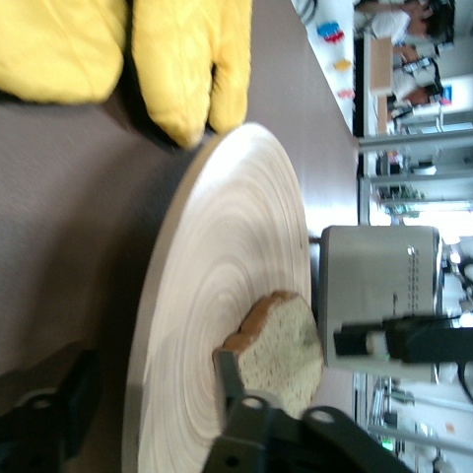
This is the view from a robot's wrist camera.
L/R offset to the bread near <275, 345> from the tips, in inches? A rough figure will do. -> Right by 3 in
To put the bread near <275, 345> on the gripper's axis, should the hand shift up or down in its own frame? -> Down
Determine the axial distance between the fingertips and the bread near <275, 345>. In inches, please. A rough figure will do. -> About 5 in
